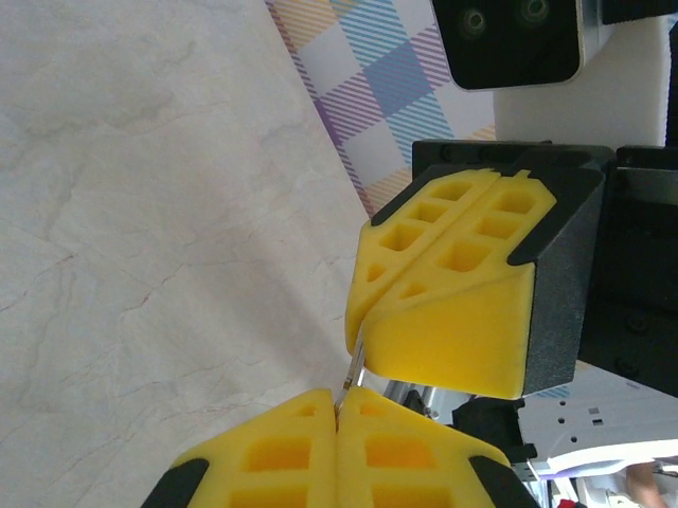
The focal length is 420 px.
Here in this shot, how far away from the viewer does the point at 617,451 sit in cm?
36.3

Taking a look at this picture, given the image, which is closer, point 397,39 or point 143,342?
point 143,342

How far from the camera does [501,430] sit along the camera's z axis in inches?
16.22

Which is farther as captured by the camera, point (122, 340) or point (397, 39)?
point (397, 39)

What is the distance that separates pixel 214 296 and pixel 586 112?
285 mm

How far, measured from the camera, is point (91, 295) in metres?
0.255

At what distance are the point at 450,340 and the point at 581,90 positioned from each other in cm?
9.2

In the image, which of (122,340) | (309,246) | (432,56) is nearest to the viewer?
(122,340)

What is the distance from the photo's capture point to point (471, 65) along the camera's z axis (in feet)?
0.419

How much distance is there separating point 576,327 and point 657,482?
1.378 meters

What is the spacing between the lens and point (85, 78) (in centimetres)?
30.8

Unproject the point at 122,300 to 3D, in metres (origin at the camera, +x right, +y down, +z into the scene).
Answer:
(-0.138, 0.029, 0.270)

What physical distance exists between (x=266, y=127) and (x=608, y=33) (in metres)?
0.438

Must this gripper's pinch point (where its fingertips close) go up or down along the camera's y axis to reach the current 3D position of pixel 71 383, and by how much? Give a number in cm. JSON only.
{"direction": "down", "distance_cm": 3.6}

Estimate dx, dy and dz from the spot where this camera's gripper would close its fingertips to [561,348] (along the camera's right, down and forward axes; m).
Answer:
(0.058, -0.011, 0.013)

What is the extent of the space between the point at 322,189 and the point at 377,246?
474 mm

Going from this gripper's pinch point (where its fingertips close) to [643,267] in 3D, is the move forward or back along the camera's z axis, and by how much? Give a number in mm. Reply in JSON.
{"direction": "forward", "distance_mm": 24}

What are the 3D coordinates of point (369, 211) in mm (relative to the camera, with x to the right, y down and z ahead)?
(66, -80, 756)

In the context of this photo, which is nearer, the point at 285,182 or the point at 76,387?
the point at 76,387

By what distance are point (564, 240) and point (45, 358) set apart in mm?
251

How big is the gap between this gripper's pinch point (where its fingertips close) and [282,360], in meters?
0.298

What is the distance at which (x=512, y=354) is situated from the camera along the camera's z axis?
0.297 ft

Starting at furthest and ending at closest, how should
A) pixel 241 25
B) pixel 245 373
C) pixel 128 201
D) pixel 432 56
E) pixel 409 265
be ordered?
pixel 432 56
pixel 241 25
pixel 245 373
pixel 128 201
pixel 409 265

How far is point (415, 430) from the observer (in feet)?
0.235

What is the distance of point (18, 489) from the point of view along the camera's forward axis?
19.4 centimetres

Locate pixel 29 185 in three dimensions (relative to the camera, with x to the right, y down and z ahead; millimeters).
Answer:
(-182, -42, 247)

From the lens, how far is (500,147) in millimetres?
135
